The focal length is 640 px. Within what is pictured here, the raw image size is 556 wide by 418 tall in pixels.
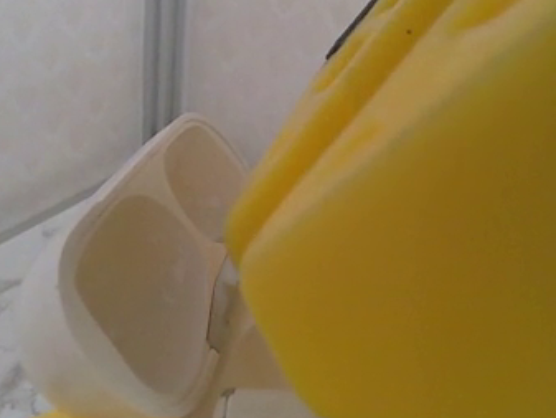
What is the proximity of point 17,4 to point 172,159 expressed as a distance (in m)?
0.565

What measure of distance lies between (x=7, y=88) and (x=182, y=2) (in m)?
0.230

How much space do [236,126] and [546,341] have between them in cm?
75.2

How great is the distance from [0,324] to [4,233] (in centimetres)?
14.0

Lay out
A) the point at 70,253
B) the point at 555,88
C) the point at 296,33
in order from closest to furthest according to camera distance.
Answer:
the point at 555,88, the point at 70,253, the point at 296,33

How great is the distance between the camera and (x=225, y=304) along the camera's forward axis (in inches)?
3.23

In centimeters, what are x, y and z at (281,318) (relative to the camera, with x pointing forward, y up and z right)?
(4.4, -0.7, 0.0)

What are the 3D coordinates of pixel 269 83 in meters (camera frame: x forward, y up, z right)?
(0.727, 0.142, -0.009)

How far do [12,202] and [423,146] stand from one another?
2.277 feet

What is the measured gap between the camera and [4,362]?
1.641 ft

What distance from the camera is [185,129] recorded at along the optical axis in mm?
96

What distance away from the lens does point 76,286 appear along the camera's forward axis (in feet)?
0.198

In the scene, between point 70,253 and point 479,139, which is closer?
point 479,139

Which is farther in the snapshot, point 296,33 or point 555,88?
point 296,33

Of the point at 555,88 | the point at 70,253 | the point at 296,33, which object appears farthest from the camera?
the point at 296,33

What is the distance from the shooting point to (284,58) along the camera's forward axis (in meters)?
0.705

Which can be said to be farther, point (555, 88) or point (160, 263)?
point (160, 263)

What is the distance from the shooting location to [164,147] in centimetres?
8.9

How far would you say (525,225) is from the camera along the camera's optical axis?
3.2 centimetres

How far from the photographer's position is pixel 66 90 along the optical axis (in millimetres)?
673

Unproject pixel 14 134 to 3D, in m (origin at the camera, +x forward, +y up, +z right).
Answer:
(0.634, 0.074, -0.261)

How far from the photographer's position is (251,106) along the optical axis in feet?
2.470

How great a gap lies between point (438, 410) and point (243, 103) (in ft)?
2.402
